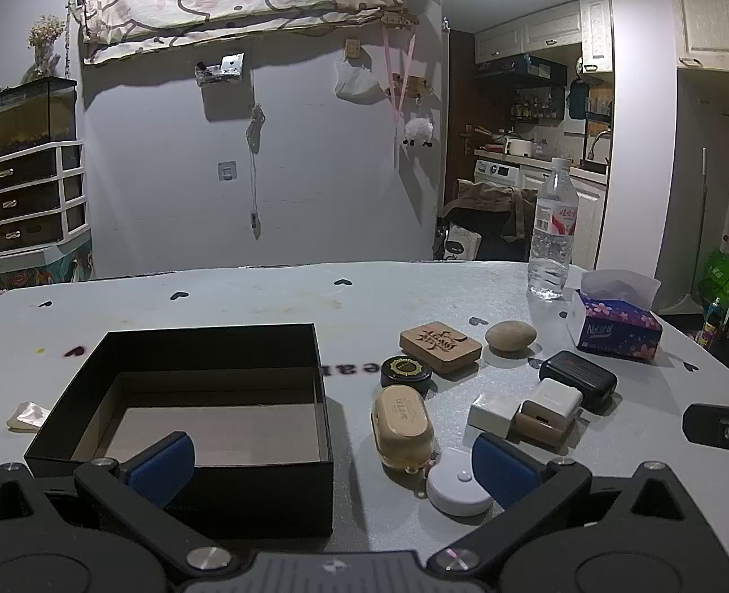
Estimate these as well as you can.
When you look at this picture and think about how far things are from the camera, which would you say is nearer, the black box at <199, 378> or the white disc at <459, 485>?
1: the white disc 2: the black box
1
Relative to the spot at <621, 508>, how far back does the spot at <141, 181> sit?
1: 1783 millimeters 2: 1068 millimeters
2
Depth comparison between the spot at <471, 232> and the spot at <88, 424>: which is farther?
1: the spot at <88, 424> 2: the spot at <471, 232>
2
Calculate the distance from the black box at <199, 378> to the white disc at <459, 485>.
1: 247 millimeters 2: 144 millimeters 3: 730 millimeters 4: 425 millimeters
1
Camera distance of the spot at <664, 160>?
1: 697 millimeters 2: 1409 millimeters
2
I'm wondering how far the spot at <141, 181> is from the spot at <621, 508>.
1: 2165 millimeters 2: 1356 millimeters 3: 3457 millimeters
2
